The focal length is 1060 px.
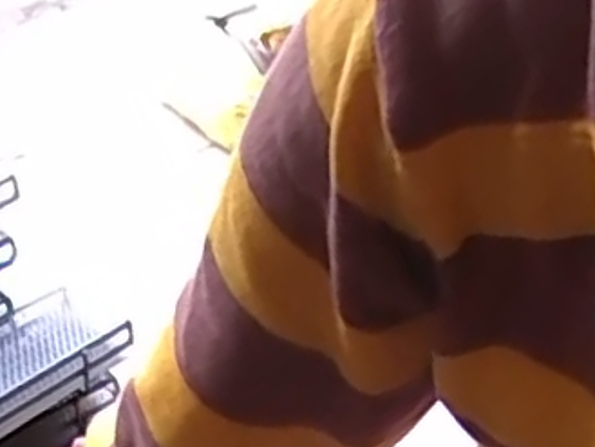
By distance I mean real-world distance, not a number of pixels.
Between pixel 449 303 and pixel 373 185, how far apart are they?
0.144 ft

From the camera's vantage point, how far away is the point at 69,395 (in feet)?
4.690

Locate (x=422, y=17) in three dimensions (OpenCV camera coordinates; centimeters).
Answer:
(2.8, -4.6, 24.4)

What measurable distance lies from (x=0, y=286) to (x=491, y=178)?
4.492 ft

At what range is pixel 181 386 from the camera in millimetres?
345

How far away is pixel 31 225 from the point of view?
1.608 meters

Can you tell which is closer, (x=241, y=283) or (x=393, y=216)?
(x=393, y=216)

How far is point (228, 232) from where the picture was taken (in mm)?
311

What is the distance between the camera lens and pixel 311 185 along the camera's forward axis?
28.5cm

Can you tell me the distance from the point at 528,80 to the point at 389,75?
3.1 centimetres

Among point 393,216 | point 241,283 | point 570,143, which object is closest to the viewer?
point 570,143

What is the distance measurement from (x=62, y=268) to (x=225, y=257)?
1.352 meters

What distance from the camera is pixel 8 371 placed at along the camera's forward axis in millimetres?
1501

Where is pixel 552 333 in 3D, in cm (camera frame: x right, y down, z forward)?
(6.2, 2.7, 26.2)

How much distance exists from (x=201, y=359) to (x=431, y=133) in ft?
0.396

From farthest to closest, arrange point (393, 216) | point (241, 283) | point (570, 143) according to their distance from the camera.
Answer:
point (241, 283) > point (393, 216) > point (570, 143)

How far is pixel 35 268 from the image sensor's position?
1579 mm

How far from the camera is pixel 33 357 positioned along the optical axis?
5.096 ft

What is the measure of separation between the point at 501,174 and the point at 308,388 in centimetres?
12.3

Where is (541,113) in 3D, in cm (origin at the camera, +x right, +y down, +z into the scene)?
(5.3, -2.4, 23.7)

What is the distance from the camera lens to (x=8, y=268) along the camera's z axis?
153.6 cm
